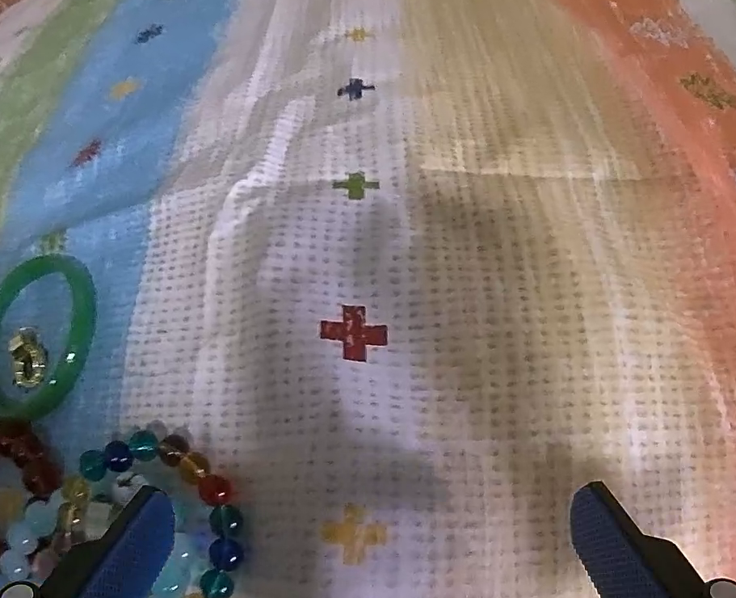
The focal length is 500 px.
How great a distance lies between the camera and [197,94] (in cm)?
22.6

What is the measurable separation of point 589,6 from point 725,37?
102 mm

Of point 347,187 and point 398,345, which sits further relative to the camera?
point 347,187

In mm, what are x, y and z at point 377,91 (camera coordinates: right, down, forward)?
(4, -91, 204)

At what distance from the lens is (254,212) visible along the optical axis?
0.583ft

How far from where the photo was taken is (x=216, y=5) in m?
0.279

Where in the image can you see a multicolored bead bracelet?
[188,541]

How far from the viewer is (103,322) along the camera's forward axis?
169 millimetres

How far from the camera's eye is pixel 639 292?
5.73 inches

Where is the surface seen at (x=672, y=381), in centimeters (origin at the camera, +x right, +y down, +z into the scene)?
(9.4, 2.3, 13.1)

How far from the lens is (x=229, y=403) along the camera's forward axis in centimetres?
14.4

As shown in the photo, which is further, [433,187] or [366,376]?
[433,187]

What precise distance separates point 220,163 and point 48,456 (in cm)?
13.4

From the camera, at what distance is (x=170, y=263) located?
0.175 meters

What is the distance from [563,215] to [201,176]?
0.463 feet

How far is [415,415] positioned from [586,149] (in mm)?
125

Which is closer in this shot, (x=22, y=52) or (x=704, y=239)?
(x=704, y=239)

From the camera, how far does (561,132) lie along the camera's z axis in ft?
0.597
